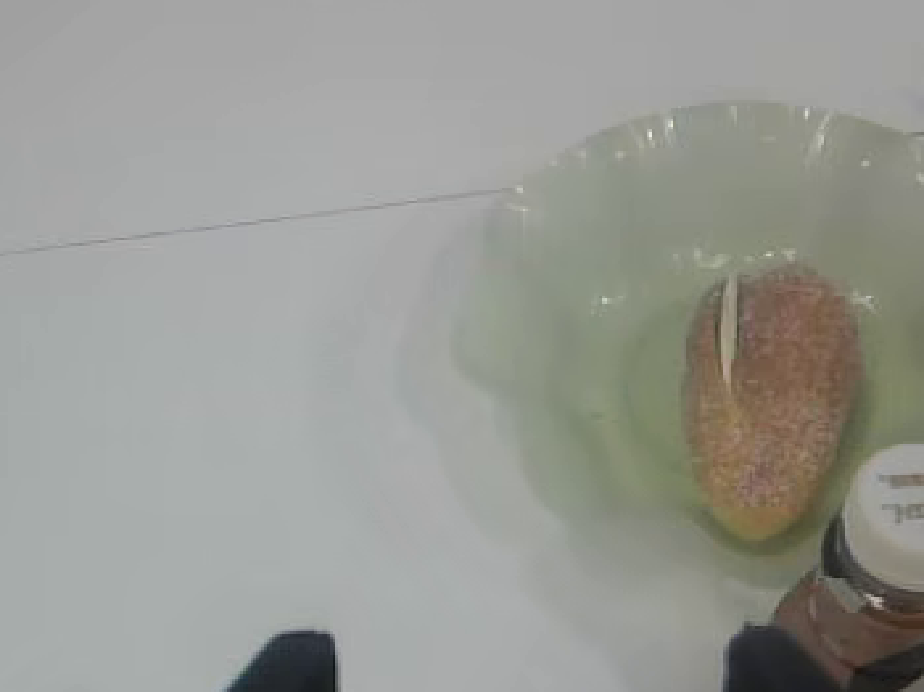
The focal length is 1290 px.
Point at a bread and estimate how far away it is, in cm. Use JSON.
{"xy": [769, 410], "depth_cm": 44.3}
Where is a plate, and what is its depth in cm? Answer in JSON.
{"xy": [603, 249], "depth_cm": 53.7}
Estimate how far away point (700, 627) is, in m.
0.457
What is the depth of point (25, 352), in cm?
55.9
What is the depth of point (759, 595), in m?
0.462
